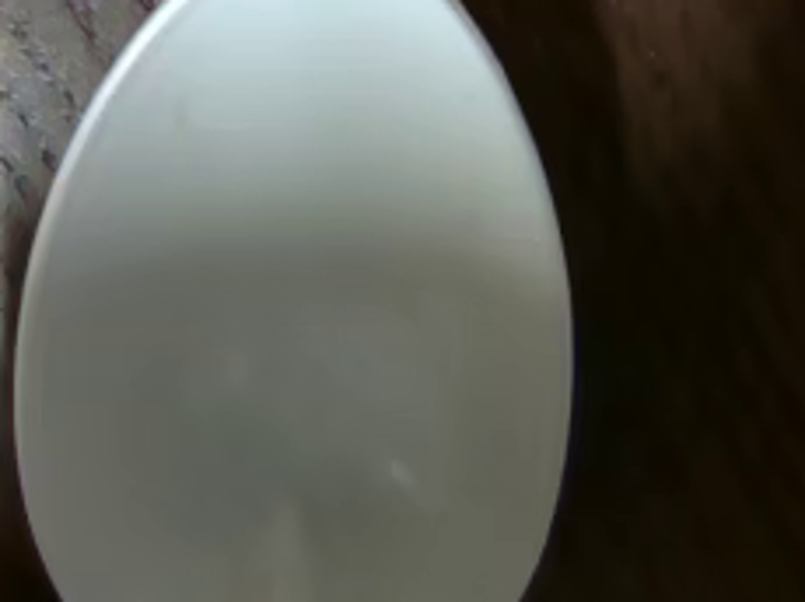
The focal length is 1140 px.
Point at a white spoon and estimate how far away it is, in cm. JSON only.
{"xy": [295, 309], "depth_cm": 8.0}
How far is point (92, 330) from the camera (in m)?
0.082
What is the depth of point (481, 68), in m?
0.070
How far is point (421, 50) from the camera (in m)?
0.070
